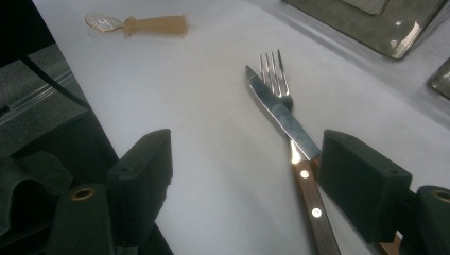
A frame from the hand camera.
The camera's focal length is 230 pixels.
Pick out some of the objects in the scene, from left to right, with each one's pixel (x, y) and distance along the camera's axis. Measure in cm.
1. spoon with beige handle: [101, 22], 29.9 cm
2. gray metal tray: [391, 29], 19.4 cm

